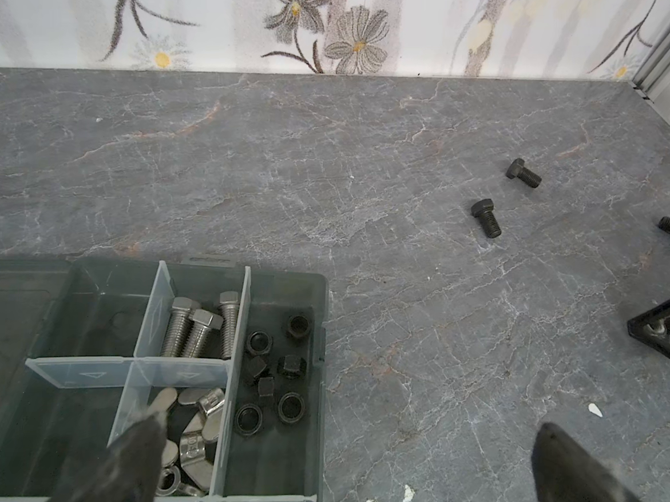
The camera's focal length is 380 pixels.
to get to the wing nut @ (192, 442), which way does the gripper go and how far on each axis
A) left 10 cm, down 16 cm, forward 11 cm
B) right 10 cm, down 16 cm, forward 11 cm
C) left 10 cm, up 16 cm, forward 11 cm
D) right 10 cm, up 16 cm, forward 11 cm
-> A)
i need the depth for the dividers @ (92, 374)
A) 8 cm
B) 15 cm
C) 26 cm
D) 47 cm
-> C)
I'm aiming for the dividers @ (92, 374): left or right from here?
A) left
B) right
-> A)
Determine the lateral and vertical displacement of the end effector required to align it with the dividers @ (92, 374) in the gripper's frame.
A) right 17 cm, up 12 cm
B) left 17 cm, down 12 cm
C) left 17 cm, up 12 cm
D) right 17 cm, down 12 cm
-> B)
